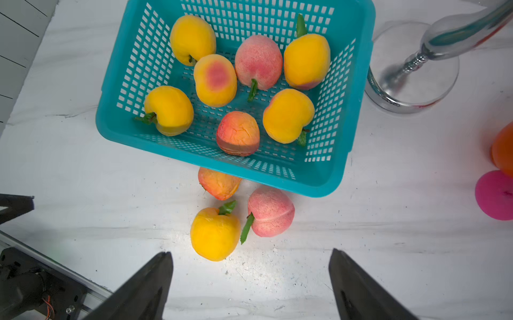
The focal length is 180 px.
When the gripper slides sideways to push the yellow peach located at column 215, row 234, which side of the gripper leads, left or right, from the camera's view?
left
If detections are sorted by top-left-origin y in descending order, which comes first, the yellow peach located at column 215, row 234 or the reddish peach located at column 219, row 183?
the yellow peach
